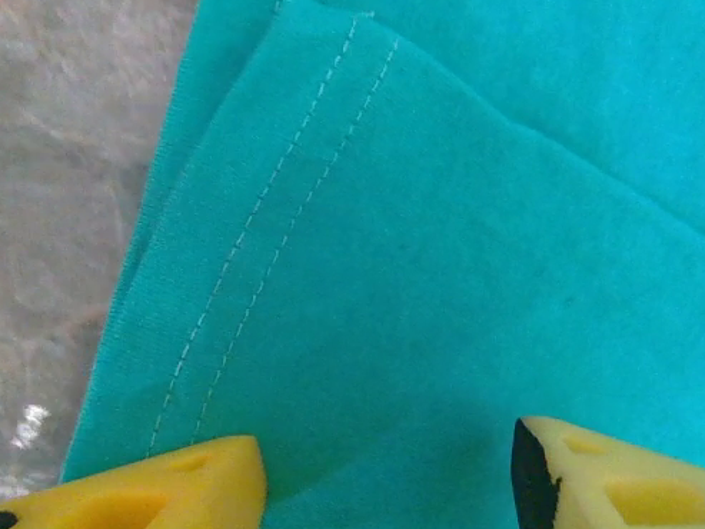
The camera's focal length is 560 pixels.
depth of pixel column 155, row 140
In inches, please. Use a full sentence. Pixel column 155, row 140 is at a depth of 3.5 inches.
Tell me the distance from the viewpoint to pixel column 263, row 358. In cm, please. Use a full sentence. Pixel column 263, row 358 sits 8.9 centimetres from the camera.
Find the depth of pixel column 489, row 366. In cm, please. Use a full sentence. Pixel column 489, row 366 has a depth from the camera of 9.8 centimetres.
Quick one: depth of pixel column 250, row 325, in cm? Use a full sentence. Pixel column 250, row 325 has a depth from the camera of 8.8 centimetres.
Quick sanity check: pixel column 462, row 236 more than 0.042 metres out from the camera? yes
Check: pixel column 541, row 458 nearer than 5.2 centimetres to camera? no
